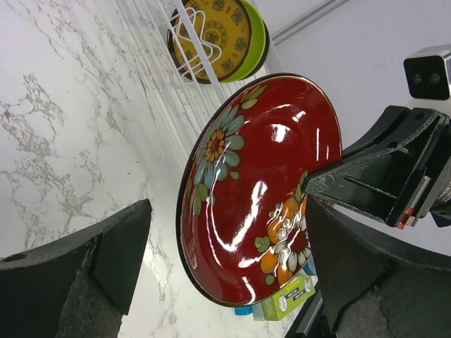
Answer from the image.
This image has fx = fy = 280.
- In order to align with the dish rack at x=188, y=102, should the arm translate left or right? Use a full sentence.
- Measured against the claw, the dish rack lies left.
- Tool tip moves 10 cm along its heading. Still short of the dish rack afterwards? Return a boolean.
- True
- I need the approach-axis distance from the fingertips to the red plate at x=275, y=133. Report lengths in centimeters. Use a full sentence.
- Only counting the approach direction, the red plate is forward of the fingertip plane by 6 cm.
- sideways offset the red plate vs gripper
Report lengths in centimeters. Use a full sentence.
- The sideways correction needed to align the end effector with the red plate is 3 cm to the right.
